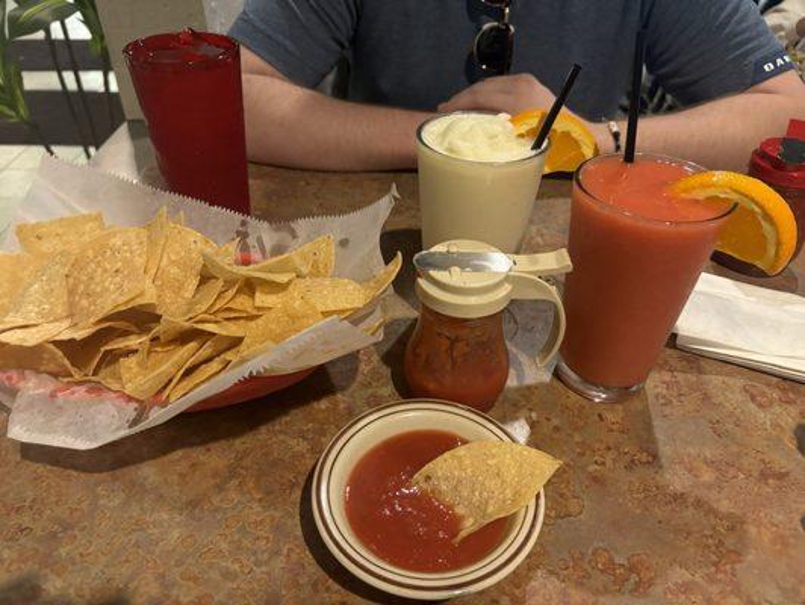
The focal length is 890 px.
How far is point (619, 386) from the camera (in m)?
0.53
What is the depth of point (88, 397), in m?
0.49
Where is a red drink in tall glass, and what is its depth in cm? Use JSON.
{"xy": [628, 269], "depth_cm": 48.6}
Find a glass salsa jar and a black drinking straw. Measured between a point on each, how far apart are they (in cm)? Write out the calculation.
Glass salsa jar: pixel (474, 325), depth ≈ 48.1 cm
Black drinking straw: pixel (634, 94), depth ≈ 49.9 cm
Difference across the image ≈ 15.8 cm
Depth difference = 49.9 - 48.1 = 1.8 cm
Straight-line distance = sqrt(difference across the image^2 + depth difference^2) = sqrt(15.8^2 + 1.8^2) = 15.9 cm
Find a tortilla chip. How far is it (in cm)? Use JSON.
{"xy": [486, 480], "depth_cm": 44.0}
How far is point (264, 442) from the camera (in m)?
0.50
